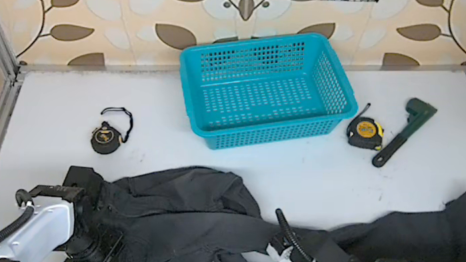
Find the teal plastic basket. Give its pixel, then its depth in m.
(267, 90), 1.192 m
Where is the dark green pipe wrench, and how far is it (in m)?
(419, 112), 1.125 m
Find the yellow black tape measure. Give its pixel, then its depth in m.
(365, 132), 1.069 m
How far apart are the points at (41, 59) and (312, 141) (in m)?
0.712
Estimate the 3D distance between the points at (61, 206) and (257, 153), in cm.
52.7
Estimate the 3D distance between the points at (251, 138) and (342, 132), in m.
0.222
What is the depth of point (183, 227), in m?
0.862
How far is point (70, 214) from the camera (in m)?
0.642
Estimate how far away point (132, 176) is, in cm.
103.6
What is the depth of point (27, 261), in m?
0.530
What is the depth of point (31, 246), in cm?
55.5
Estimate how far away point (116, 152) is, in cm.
107.3
